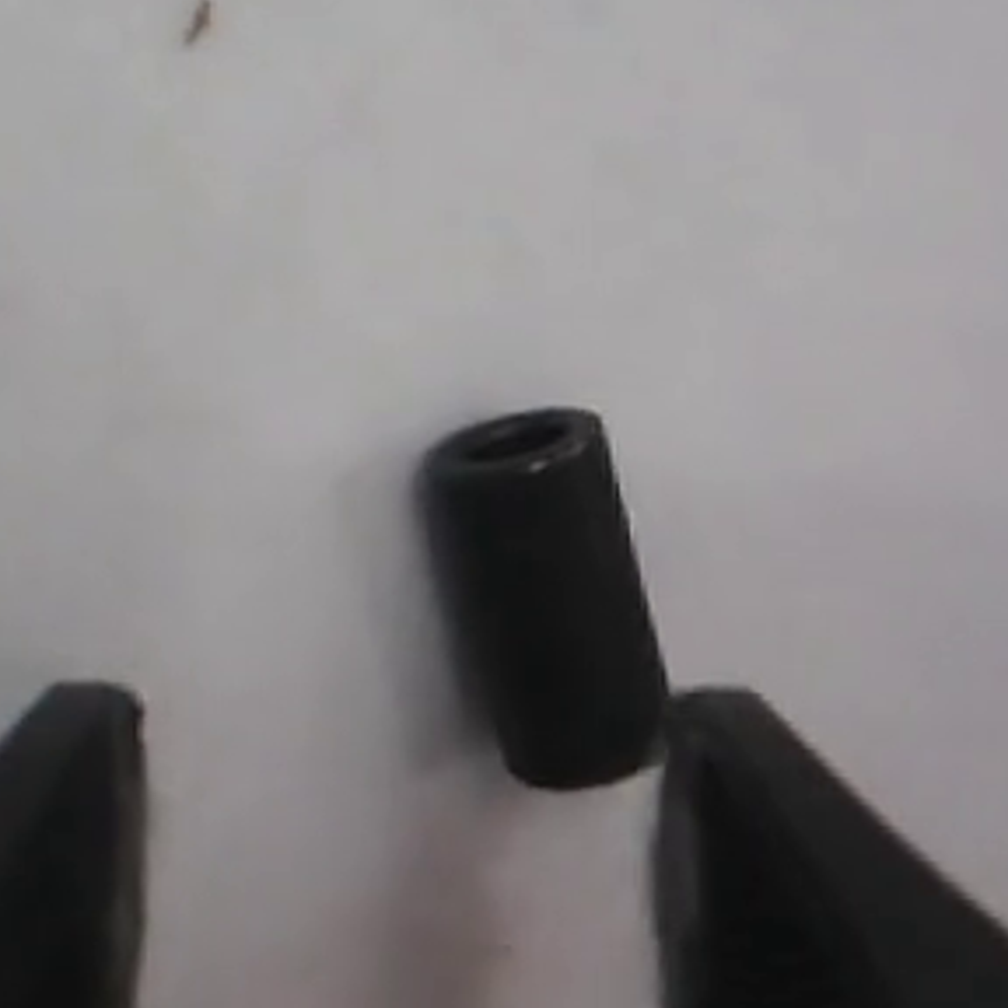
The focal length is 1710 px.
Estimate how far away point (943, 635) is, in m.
0.209
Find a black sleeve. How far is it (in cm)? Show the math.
Position in the image: (544, 596)
Edge pixels: (496, 416), (587, 787)
Size in the image = √((587 − 496)² + (787 − 416)²) = 382 px
Actual size ≈ 3.8 cm
Depth = focal length × actual size ÷ size in the image = 1710 × 3.8 ÷ 382 = 17.0 cm
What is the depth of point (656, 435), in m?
0.189
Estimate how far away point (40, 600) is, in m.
0.160
